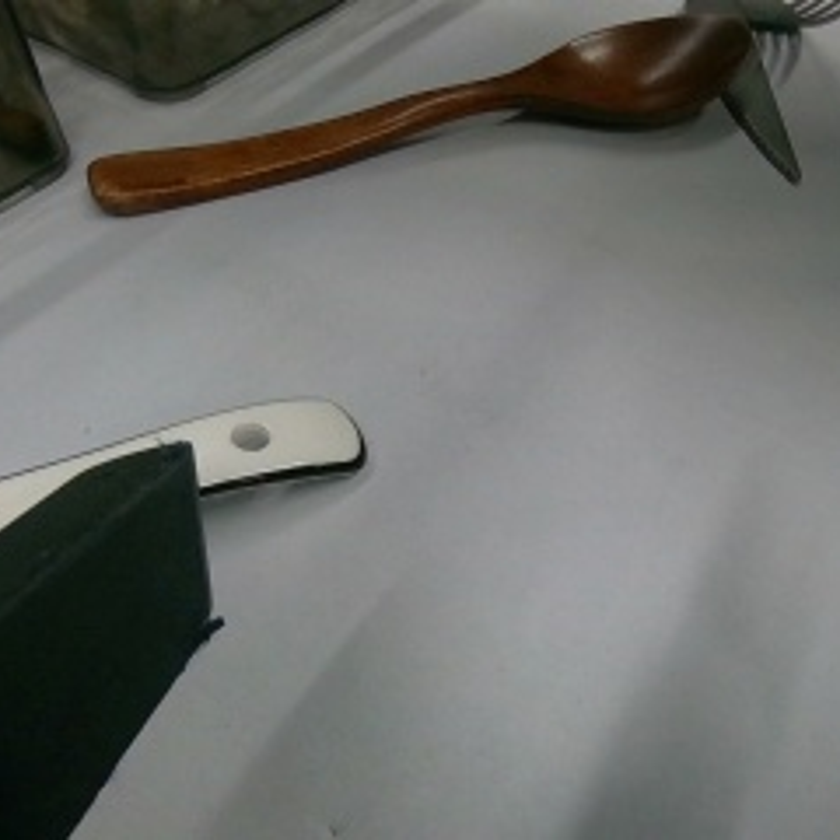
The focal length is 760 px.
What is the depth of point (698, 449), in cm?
15.2
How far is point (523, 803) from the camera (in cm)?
11.0
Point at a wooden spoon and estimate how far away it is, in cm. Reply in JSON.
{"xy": [635, 75], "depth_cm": 20.7}
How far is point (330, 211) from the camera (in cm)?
18.2
